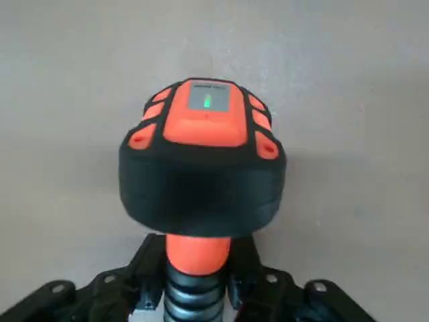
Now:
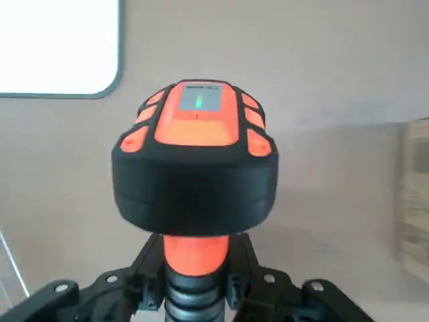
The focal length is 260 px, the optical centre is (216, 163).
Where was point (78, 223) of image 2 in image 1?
[18, 233]
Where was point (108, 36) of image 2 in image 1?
out of view
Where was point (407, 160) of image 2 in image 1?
out of view
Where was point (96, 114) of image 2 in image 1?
[49, 11]
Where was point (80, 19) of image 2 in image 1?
out of view
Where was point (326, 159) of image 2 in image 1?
out of view
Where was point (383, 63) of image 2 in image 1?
out of view
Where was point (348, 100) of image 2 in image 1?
out of view
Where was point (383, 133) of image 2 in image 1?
out of view
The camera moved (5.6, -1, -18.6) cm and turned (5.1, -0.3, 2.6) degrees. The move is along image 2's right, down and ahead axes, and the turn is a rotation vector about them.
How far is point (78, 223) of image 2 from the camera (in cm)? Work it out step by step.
Match in image 1: (18, 233)
Lens distortion: small
With the camera's turn undone = (18, 233) rotated by (-5.1, 0.3, -2.6) degrees = (18, 267)
Disparity in x = 18 − 78 = -60 px
Pixels from centre = 18 − 216 = -198 px
Depth = (focal length × move right − pixels from centre × move ahead) / disparity = (260 × 5.6 − (-198) × (-18.6)) / (-60) = (1456 − 3682.8) / (-60) = -2226.8 / (-60) = 37.1 cm
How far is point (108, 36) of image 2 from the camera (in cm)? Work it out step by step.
Match in image 1: out of view, so can't triangulate
Estimated depth ≈ 35.5 cm
